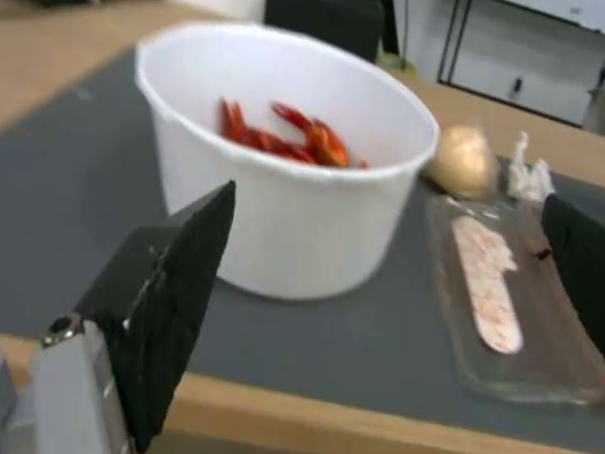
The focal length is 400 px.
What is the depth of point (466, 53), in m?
3.13
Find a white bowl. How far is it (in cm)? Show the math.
Location: (314, 227)
Edge pixels: (148, 101), (398, 219)
Apparent span = sqrt((398 - 148)^2 + (219 - 101)^2) = 276 px
Actual span ≈ 17.5 cm
Distance from the camera = focal length * actual span / apparent span = 400 * 17.5 / 276 = 25.4 cm
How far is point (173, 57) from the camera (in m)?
0.32
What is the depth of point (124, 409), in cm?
7.5
